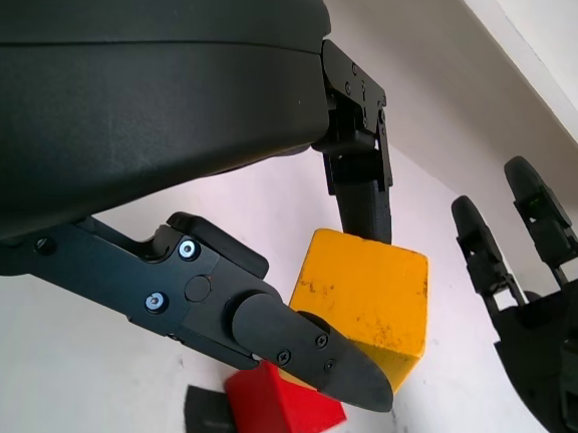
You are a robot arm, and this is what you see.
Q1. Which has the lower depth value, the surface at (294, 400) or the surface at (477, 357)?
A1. surface at (294, 400)

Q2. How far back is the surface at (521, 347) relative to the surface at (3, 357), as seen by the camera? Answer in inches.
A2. 1.7

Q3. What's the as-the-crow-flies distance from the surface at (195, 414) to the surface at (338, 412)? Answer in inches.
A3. 3.2

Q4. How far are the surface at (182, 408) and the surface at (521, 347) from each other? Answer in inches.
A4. 7.6

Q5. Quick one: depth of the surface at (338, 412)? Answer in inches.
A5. 8.7

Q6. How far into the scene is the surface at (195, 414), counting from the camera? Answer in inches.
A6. 8.4

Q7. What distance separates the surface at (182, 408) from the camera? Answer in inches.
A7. 8.3

